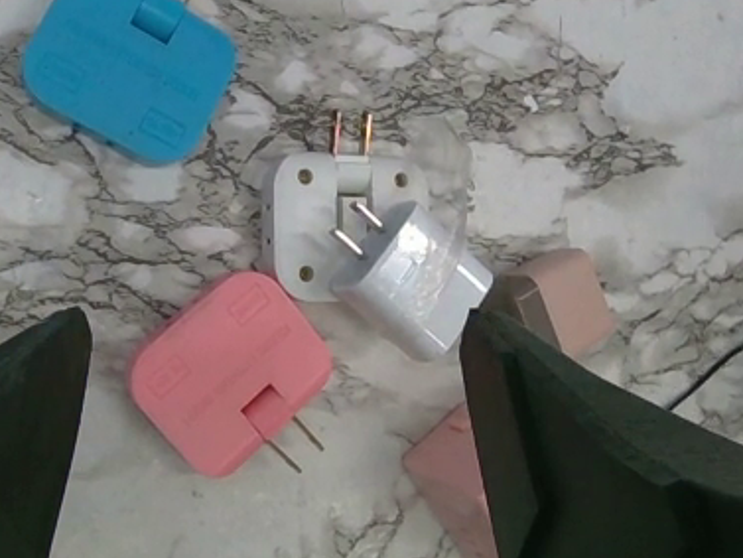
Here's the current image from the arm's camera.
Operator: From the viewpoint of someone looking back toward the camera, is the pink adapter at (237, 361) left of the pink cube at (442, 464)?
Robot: no
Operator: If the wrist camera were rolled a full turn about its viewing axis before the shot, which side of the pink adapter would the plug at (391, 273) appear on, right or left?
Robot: right
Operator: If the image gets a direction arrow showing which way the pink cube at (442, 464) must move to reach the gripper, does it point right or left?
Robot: left
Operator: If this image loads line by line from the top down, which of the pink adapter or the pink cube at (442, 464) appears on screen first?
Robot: the pink adapter
